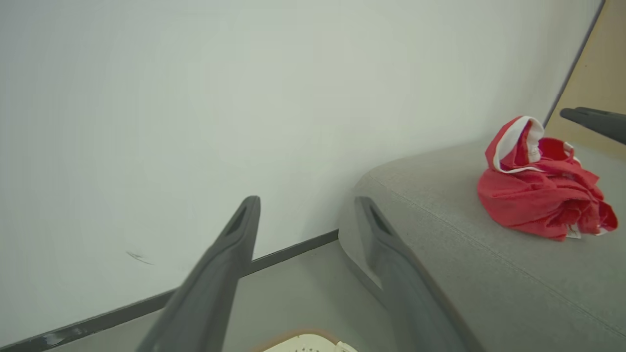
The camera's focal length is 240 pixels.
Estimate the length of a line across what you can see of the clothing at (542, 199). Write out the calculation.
True size ≈ 13.9 cm
Opposite edges: (519, 230), (575, 156)
Apparent size = √((575 − 519)² + (230 − 156)²) = 93 px
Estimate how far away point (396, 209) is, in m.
0.474
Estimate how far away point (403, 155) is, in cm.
79.3
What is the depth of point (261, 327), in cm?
53.4
